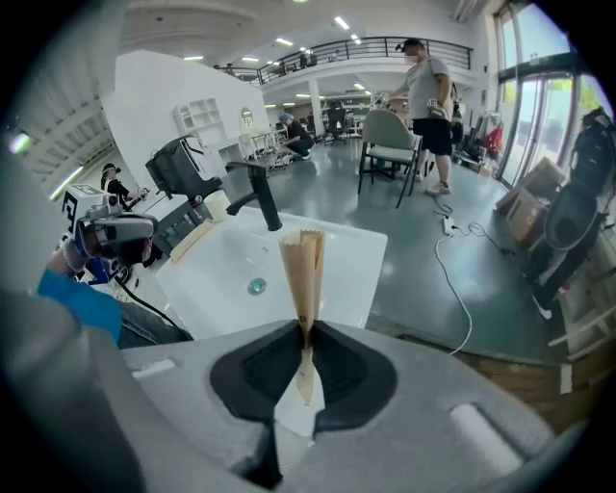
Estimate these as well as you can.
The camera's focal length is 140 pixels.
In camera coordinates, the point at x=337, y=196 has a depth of 146.1 cm.
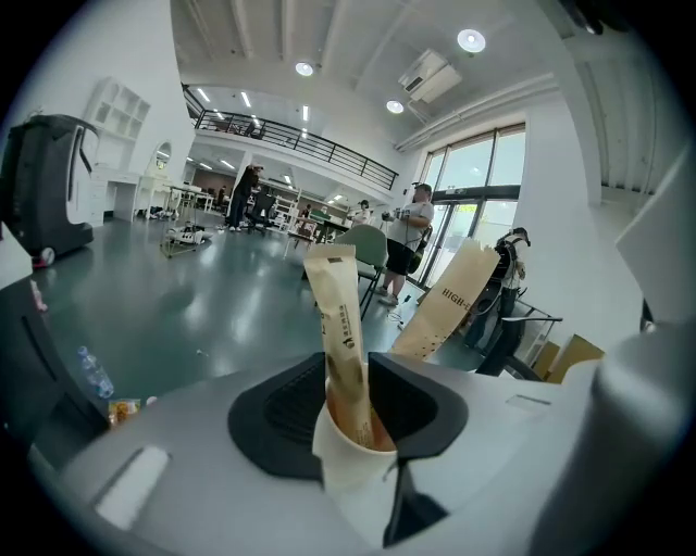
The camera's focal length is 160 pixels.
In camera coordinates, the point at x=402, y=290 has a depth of 321.6 cm.
